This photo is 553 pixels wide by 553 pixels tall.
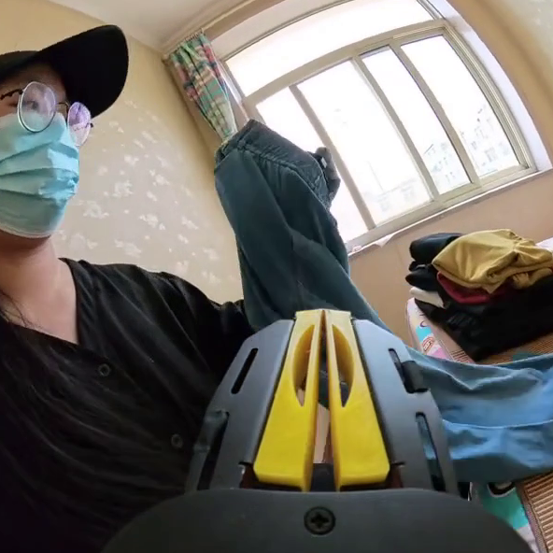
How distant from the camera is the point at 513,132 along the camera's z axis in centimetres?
133.4

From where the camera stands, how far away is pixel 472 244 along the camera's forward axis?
65.4 centimetres

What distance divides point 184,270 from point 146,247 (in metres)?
0.207

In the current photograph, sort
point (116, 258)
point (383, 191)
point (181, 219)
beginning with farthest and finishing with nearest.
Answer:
1. point (383, 191)
2. point (181, 219)
3. point (116, 258)

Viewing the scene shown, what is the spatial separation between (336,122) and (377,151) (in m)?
0.393

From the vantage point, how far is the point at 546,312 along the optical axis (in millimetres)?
444

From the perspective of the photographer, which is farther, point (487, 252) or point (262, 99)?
point (262, 99)

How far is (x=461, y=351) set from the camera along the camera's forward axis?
0.611m

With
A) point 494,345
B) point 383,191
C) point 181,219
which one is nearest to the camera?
point 494,345

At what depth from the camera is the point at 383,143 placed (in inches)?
69.05

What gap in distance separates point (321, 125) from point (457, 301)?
175.4 centimetres

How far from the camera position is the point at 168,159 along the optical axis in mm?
1411

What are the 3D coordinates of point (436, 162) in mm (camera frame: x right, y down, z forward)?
(1128, -895, 1632)

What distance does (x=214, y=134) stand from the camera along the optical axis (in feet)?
6.333

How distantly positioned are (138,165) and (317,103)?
1.459 m

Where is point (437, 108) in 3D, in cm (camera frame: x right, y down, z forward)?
(112.6, -132.7, 154.7)

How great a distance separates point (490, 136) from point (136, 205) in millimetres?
2343

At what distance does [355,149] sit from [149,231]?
1.547 m

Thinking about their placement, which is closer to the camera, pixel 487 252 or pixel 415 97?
pixel 487 252

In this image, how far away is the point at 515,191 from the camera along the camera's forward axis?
1.253m

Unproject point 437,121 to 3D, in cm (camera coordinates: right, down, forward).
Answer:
(113.2, -122.3, 157.7)

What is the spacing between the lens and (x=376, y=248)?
1653mm

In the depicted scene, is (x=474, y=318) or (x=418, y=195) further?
(x=418, y=195)
